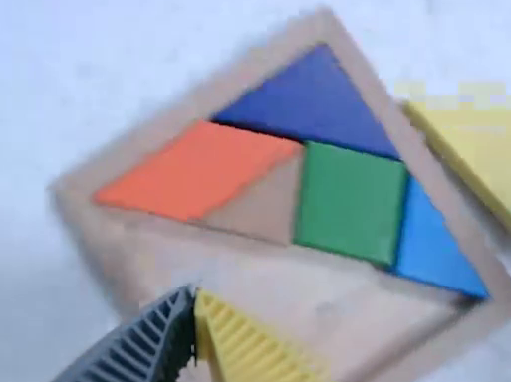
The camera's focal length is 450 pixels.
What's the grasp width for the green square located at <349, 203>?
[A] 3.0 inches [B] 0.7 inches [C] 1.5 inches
[C] 1.5 inches
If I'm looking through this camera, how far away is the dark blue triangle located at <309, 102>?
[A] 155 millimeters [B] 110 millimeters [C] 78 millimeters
[A] 155 millimeters
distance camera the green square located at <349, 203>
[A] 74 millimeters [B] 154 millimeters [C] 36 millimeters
[B] 154 millimeters
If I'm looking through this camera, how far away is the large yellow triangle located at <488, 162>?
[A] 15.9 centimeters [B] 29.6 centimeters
[A] 15.9 centimeters
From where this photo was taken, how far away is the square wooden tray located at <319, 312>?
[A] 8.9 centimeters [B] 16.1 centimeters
[B] 16.1 centimeters
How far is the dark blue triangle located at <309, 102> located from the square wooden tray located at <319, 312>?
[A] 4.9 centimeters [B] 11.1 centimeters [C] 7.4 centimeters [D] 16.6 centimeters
[C] 7.4 centimeters
